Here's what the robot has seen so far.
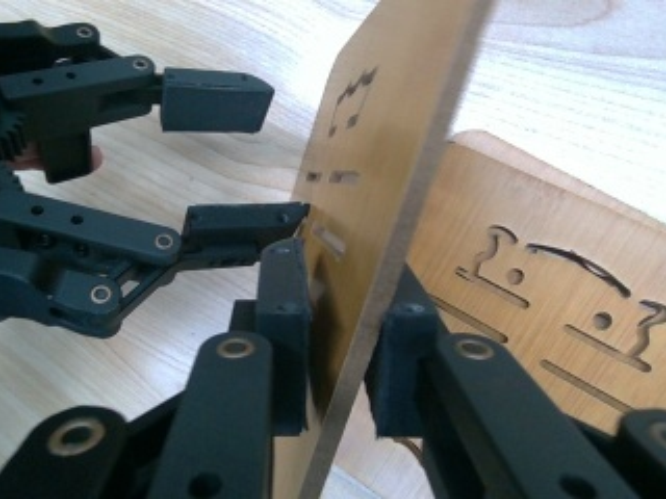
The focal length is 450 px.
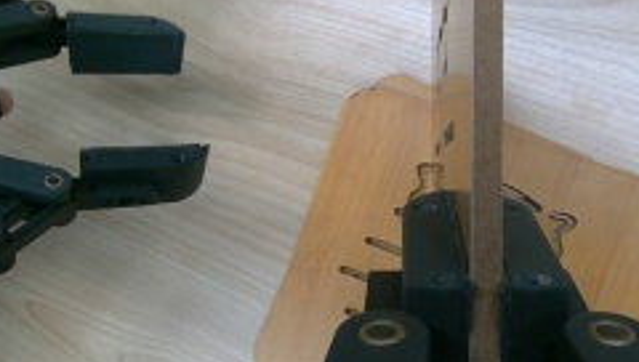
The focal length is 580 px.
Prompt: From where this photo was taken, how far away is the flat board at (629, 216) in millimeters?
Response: around 189 millimeters

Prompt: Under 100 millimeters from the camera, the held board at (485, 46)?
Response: yes

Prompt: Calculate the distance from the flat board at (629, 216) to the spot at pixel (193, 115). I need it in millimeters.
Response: around 192 millimeters

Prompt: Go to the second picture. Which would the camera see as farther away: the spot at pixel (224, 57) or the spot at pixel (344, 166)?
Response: the spot at pixel (224, 57)

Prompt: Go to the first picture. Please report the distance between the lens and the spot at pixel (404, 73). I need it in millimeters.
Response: around 79 millimeters

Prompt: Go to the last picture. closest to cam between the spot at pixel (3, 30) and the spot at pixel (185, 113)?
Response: the spot at pixel (3, 30)

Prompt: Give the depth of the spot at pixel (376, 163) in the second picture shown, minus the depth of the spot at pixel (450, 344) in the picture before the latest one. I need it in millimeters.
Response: 155 millimeters

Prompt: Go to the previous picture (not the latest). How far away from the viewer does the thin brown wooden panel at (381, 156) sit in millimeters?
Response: around 80 millimeters

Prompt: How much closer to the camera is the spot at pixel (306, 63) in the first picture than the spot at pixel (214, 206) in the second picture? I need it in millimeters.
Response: 66 millimeters

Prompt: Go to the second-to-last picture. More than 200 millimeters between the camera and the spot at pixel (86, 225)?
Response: no

